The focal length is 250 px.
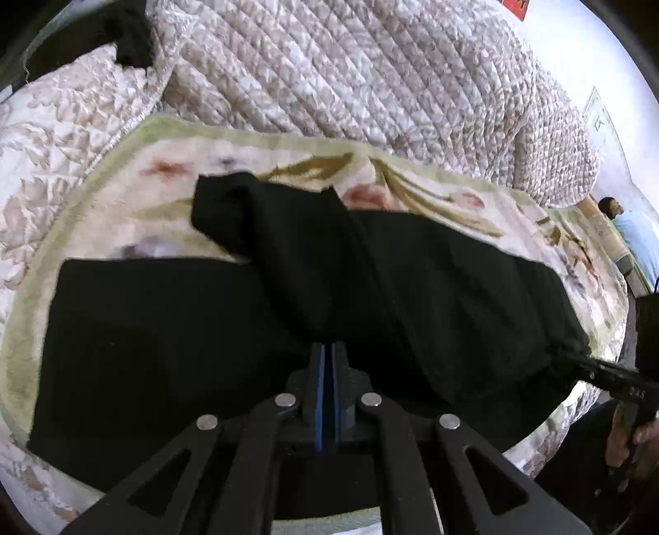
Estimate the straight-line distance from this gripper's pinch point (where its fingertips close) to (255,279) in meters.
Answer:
0.061

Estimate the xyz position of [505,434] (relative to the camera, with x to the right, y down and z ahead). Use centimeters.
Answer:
(14.5, 12.2, 13.7)

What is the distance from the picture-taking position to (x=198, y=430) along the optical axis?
6.1 cm

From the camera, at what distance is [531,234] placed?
0.384 meters

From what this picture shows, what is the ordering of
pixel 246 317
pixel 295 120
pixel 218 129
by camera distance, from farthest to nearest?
1. pixel 295 120
2. pixel 218 129
3. pixel 246 317

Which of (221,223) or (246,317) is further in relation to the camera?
(221,223)

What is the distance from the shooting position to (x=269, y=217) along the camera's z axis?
166 millimetres

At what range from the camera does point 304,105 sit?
365mm

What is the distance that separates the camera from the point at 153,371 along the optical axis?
4.12 inches

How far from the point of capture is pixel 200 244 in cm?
18.6

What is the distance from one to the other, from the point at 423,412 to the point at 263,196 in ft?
0.610

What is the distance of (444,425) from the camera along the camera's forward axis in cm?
6.2

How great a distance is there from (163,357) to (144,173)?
22.3 centimetres

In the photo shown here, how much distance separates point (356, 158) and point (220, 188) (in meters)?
0.228

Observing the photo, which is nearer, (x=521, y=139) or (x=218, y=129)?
(x=218, y=129)

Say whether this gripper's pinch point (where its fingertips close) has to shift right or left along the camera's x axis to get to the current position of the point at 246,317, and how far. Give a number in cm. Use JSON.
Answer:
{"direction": "left", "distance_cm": 4.4}

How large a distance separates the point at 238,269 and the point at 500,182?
2.427 ft

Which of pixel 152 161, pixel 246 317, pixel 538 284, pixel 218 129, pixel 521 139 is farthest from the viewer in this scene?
pixel 521 139

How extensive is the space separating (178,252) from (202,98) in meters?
0.339

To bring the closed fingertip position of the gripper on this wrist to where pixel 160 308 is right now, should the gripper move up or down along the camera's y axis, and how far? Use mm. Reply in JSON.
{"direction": "up", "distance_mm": 20}

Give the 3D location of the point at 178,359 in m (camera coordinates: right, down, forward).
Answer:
(-0.077, 0.040, 0.113)

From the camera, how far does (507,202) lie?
431 mm

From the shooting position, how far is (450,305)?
193 mm

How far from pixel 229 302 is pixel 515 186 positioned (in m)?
0.808

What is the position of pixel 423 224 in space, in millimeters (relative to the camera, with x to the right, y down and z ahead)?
(97, -58, 233)

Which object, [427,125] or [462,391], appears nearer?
[462,391]

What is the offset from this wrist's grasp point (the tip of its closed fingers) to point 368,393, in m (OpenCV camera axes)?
(0.015, 0.004, -0.050)
